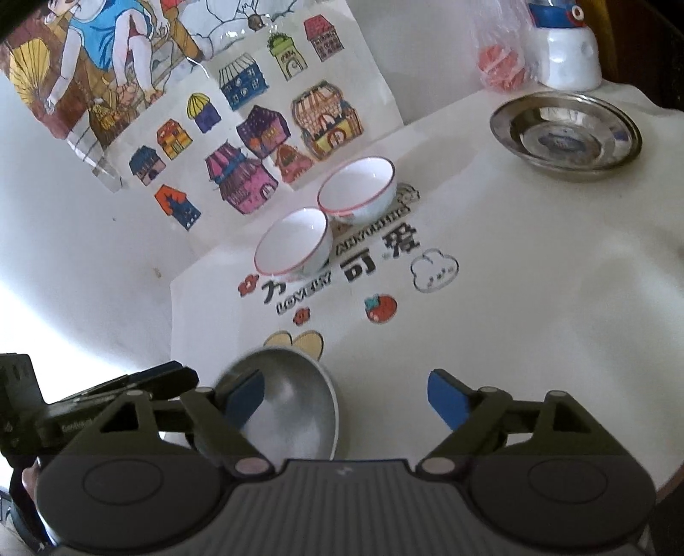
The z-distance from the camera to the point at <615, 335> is 6 in.
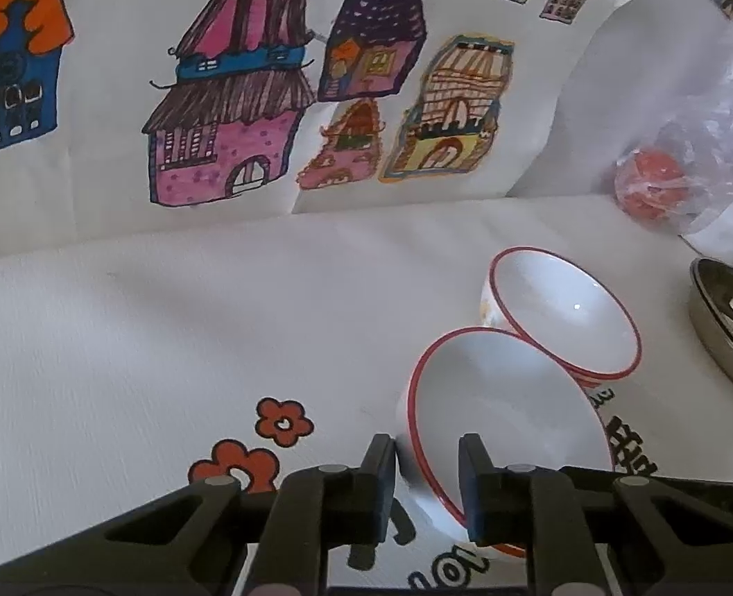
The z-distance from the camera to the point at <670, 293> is 15 in.
